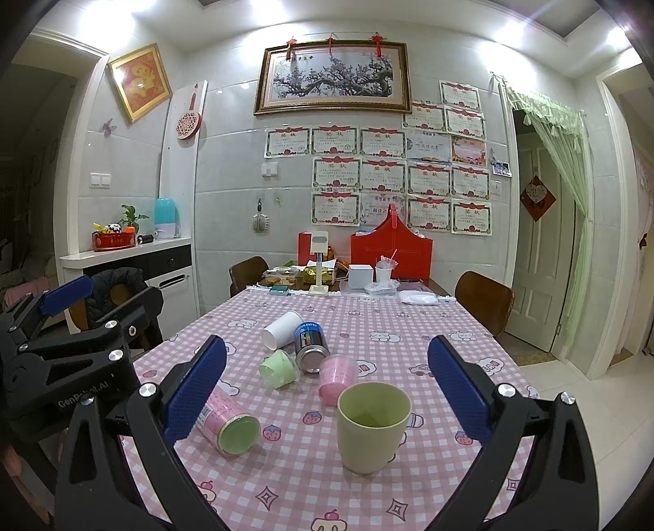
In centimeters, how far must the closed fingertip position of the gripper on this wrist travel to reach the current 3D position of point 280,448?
25.1

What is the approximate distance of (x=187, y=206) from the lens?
1512 millimetres

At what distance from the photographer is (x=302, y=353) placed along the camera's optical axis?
0.44 m

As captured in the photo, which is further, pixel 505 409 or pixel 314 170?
pixel 314 170

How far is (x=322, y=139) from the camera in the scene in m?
1.34

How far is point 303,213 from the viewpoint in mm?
1440

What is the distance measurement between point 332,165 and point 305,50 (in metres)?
0.89

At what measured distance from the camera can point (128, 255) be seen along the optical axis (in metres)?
0.99

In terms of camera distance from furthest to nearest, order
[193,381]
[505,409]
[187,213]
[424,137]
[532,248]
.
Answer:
1. [532,248]
2. [187,213]
3. [424,137]
4. [193,381]
5. [505,409]

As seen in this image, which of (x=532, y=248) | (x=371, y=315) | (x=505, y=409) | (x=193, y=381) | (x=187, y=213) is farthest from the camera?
(x=532, y=248)

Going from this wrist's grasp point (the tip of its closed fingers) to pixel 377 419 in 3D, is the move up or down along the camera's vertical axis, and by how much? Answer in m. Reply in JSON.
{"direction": "down", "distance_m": 0.156}

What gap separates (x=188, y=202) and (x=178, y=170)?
0.25 m

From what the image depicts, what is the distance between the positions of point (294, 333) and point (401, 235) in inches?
32.75

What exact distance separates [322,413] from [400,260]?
976 millimetres

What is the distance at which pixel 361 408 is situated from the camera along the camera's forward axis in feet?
0.89

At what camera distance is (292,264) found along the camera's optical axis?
145.4cm

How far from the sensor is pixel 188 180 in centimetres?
147.5

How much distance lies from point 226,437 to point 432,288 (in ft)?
3.38

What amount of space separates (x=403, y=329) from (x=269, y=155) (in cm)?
125.7

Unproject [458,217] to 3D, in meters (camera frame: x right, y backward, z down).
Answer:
(0.770, -1.315, -0.287)

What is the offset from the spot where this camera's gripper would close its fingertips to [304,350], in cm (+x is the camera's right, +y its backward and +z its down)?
(-4.1, -30.8, 11.5)

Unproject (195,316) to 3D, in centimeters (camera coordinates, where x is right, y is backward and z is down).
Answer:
(-92.9, -160.9, 35.4)

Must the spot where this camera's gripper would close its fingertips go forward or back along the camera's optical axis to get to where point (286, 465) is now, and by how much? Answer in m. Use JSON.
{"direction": "forward", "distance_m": 0.109}

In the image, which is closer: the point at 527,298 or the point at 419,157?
the point at 419,157

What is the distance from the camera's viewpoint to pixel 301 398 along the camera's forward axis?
378mm

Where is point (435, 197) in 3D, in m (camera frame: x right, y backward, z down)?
(0.624, -1.316, -0.396)

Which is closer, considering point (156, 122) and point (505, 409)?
point (505, 409)
